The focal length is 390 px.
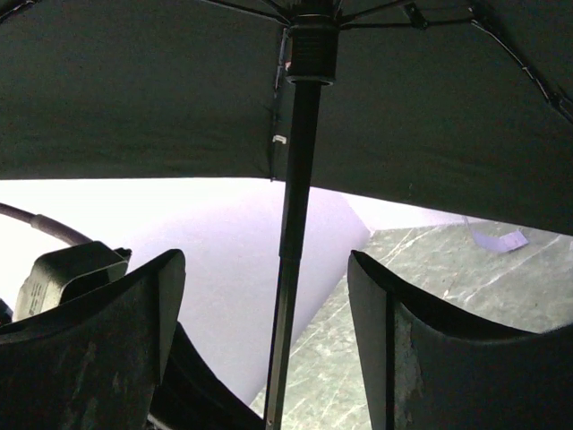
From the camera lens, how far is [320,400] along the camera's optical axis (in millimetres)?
605

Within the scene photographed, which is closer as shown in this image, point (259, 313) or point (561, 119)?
point (561, 119)

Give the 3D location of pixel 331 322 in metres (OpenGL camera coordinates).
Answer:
(0.086, -0.206, -0.744)

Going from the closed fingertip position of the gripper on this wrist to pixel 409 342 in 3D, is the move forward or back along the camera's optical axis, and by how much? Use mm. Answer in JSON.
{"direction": "back", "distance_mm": 69}

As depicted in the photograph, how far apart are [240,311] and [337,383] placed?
0.242 metres

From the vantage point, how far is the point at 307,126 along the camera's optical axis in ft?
0.516

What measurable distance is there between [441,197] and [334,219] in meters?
0.429

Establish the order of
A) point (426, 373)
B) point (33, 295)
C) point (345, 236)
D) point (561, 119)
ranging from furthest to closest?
point (345, 236)
point (561, 119)
point (33, 295)
point (426, 373)

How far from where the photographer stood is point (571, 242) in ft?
1.652

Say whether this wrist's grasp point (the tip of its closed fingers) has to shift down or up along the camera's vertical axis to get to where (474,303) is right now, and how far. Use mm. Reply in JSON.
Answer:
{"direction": "down", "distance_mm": 104}

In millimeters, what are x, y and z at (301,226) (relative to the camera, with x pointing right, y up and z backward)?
(6, -5, -167)

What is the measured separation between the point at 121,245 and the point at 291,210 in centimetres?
59.0

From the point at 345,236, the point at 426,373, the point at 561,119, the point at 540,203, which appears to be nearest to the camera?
the point at 426,373

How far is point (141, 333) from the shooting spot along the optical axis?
0.343 feet

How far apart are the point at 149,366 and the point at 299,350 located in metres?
0.680

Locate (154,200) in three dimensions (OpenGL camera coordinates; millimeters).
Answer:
(-243, 27, -709)

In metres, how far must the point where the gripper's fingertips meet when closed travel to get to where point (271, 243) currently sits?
0.660

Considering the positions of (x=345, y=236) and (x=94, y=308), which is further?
(x=345, y=236)

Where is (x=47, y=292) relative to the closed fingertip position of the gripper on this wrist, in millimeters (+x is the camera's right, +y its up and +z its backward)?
(-104, -19, -31)

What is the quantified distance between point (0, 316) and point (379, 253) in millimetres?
690

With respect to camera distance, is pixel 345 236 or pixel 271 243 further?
pixel 345 236

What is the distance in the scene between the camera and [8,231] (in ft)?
1.910

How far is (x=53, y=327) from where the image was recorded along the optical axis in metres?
0.076

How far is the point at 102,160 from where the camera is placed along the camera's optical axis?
0.400 metres

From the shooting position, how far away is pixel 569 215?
424 millimetres

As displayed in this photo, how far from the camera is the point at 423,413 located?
0.073 metres

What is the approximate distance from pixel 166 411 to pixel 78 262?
0.281 feet
